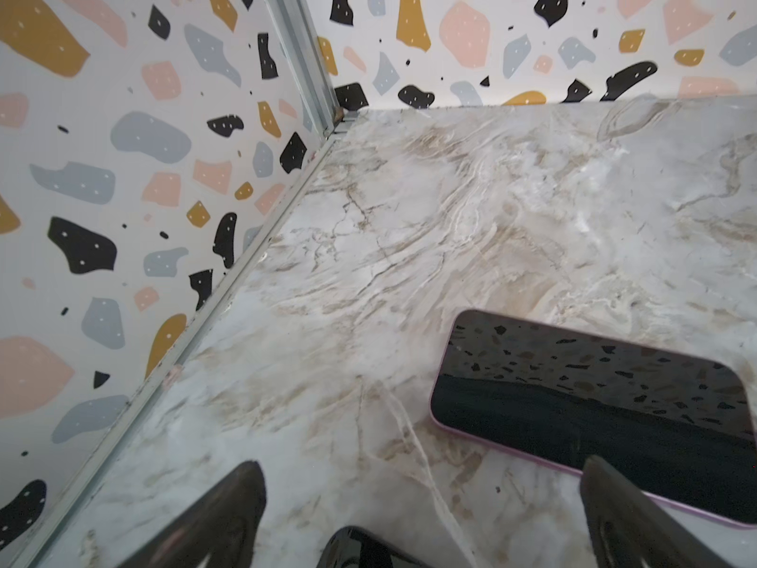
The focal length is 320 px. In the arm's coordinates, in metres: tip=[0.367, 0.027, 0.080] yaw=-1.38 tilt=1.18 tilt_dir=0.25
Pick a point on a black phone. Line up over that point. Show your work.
Black phone: pixel (562, 395)
Going straight down, the gripper lands at: (442, 516)
Offset right in the picture ≈ 0.065 m
Offset up in the picture ≈ 0.047 m
Picture right, in the arm's axes = (cos(yaw), sin(yaw)) = (cos(-1.38), sin(-1.38)) = (0.190, -0.982)
Picture up, in the arm's axes = (-sin(yaw), cos(yaw)) = (0.982, 0.190)
Move = offset right · picture right + offset up · picture up = 0.065 · (0.190, -0.982) + 0.047 · (0.982, 0.190) = (0.059, -0.055) m
New position = tip + move = (0.367, 0.027) + (0.059, -0.055) = (0.426, -0.028) m
Distance to move = √(0.059² + (-0.055)²) = 0.081 m
Lined up before moving (within 0.02 m)? 0.081 ≥ 0.02, so no
